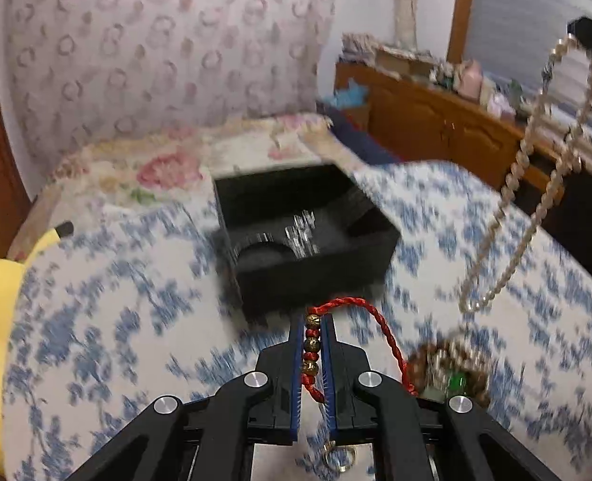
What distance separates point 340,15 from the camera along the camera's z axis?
1.724 m

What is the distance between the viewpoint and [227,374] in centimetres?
18.1

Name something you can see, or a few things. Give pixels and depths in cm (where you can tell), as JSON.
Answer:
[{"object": "black box", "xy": [308, 231], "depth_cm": 28.5}, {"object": "necklace", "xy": [531, 184]}, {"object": "tablecloth", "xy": [99, 331], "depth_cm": 19.5}, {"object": "red cord bracelet", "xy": [312, 344]}, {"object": "wooden dresser", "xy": [455, 117], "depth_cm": 125.5}, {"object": "small gold ring", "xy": [340, 457]}]

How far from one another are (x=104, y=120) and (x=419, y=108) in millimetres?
1976

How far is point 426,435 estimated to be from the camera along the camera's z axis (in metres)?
0.060

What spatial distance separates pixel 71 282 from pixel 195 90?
1.875 m

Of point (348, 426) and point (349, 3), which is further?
point (349, 3)

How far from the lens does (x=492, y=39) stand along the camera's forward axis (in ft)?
3.888

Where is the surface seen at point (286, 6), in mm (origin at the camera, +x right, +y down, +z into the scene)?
(-94, -1605, 1529)

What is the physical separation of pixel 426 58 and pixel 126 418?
1992 mm

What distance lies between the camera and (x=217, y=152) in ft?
3.548

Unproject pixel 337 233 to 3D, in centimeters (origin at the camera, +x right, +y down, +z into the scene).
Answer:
(4.1, -0.7, 28.3)

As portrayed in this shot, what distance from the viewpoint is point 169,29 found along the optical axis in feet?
4.435

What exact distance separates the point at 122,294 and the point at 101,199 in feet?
2.557

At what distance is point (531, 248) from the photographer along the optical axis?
0.979 feet

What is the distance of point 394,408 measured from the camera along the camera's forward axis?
0.063 meters

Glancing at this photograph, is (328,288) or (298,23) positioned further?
(298,23)
